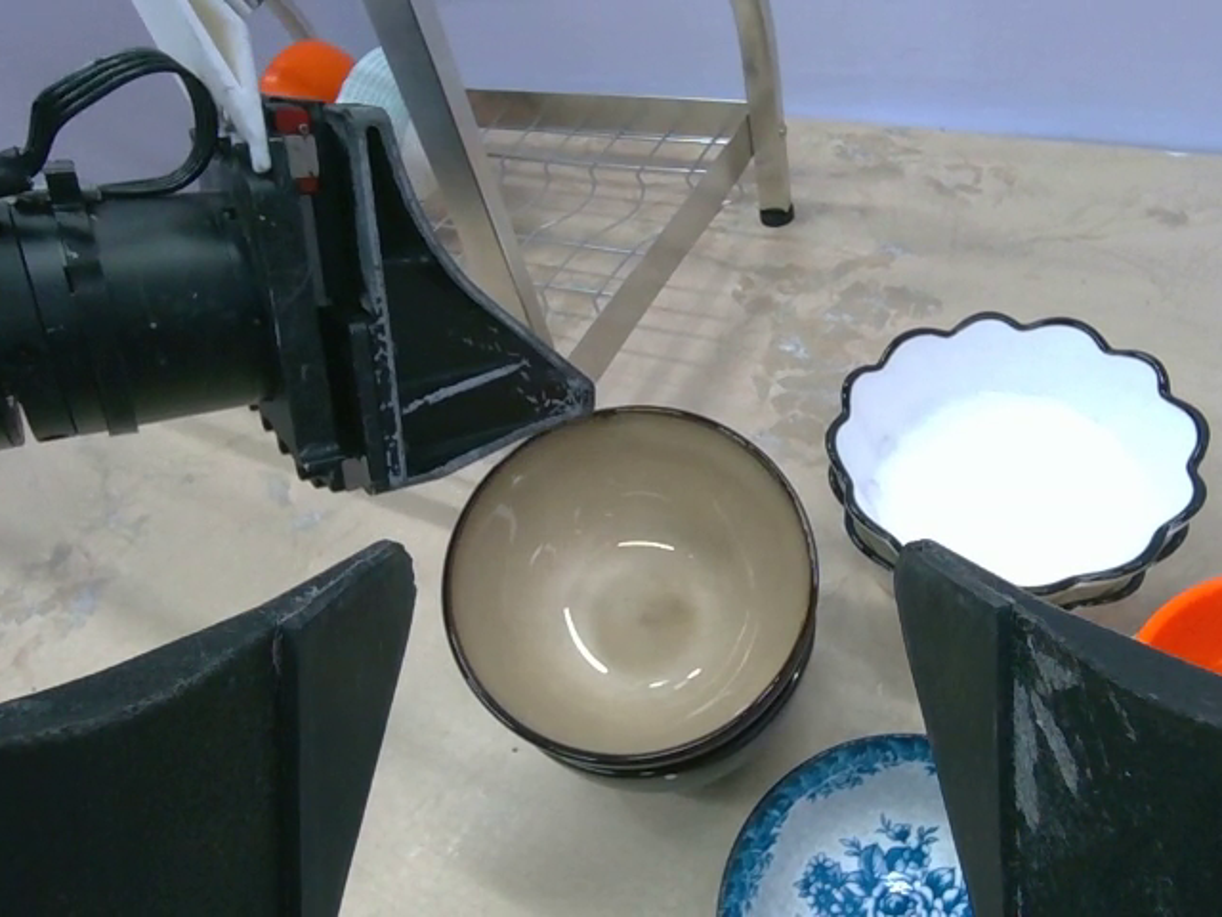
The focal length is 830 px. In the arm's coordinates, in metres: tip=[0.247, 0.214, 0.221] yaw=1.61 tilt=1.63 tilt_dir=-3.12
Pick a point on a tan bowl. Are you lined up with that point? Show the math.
Tan bowl: pixel (632, 549)
Going straight down, the gripper lands at: (771, 851)
Error right in the image ≈ -0.039 m
Error up in the image ≈ 0.104 m
Image right, in the arm's axes = (cos(yaw), sin(yaw)) = (cos(1.61), sin(1.61)) = (-0.039, 0.999)
Image up, in the arm's axes = (-sin(yaw), cos(yaw)) = (-0.999, -0.039)
Move = error right × image right + error up × image up = -0.039 × (-0.039, 0.999) + 0.104 × (-0.999, -0.039) = (-0.102, -0.043) m
New position = tip + move = (0.247, 0.214) + (-0.102, -0.043) = (0.145, 0.171) m
Length of the move = √((-0.102)² + (-0.043)²) = 0.111 m
Lined up (within 0.02 m)? 0.111 ≥ 0.02, so no
